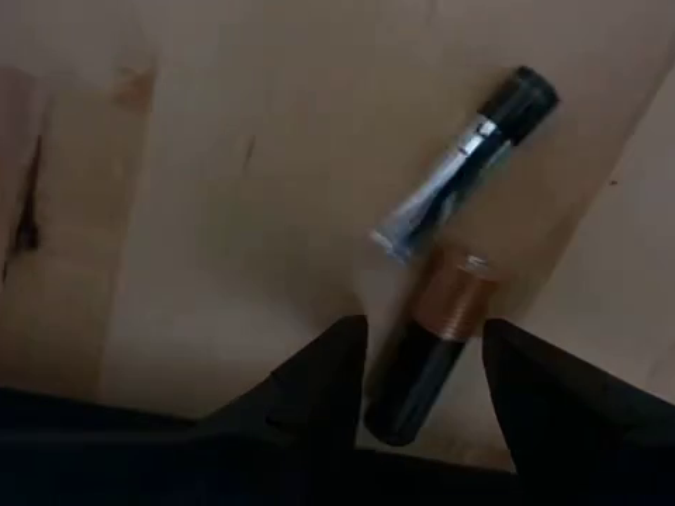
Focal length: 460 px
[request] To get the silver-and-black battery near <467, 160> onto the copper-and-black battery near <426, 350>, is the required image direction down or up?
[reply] down
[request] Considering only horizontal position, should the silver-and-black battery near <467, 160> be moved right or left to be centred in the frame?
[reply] left
